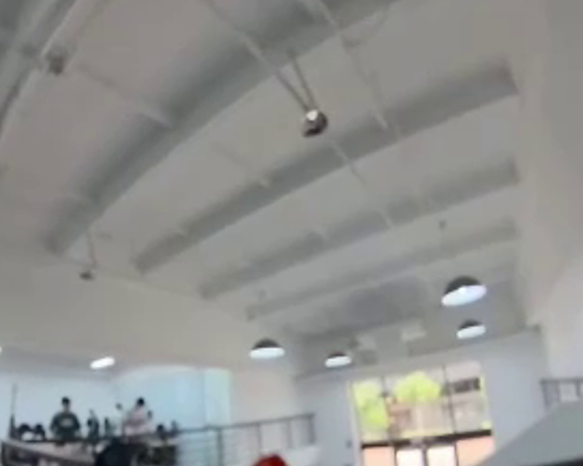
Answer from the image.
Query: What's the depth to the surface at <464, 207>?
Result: 4853 mm
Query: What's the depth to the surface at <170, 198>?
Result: 4200 mm
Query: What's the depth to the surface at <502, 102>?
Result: 3328 mm
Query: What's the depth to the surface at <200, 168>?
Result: 3823 mm
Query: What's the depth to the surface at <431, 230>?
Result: 5379 mm
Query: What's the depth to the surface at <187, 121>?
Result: 3007 mm
